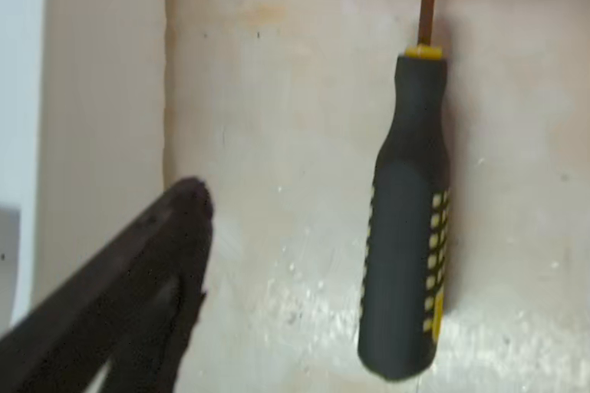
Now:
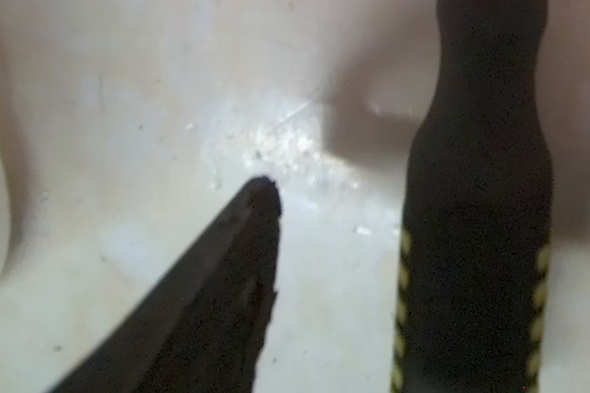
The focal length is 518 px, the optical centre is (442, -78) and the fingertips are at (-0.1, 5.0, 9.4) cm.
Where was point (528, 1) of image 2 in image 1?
[436, 72]
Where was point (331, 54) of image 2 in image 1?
[347, 110]
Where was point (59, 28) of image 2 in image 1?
[206, 97]
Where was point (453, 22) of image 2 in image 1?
[401, 84]
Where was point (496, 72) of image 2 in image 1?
[420, 109]
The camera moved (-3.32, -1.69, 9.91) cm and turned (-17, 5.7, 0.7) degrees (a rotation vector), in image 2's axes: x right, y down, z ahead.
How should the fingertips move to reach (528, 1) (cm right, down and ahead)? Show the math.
Match in image 1: (436, 72)
Lens distortion: small
With the camera's turn undone = (436, 72) rotated by (17, -5.7, -0.7) degrees = (386, -85)
Disparity in x = 386 − 528 = -142 px
Pixels from centre = 386 − 442 = -56 px
Depth = (focal length × move right − pixels from centre × move ahead) / disparity = (518 × (-3.32) − (-56) × 9.91) / (-142) = (-1719.76 − (-554.96)) / (-142) = -1164.8 / (-142) = 8.2 cm
Right of the camera = (x − centre x) × depth / focal length = (528 − 442) × 8.2 / 518 = 1.4 cm
Down from the camera = (y − centre y) × depth / focal length = (1 − (-78)) × 8.2 / 518 = 1.3 cm
Offset = (right, down, depth) − fingertips = (1.4, 1.3, 8.2) − (-0.1, 5.0, 9.4) = (1.5, -3.7, -1.2) cm
Would closing now pinch that exact spot? no
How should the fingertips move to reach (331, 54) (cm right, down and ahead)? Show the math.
Match in image 1: (347, 110)
Lens distortion: small, but non-square pixels can throw off triangulation
Depth by eye ≈ 10.1 cm
Right of the camera ≈ -2.2 cm
Down from the camera ≈ 2.4 cm
Offset = (right, down, depth) − fingertips = (-2.2, 2.4, 10.1) − (-0.1, 5.0, 9.4) = (-2.1, -2.6, 0.7) cm
Would closing now pinch that exact spot? no
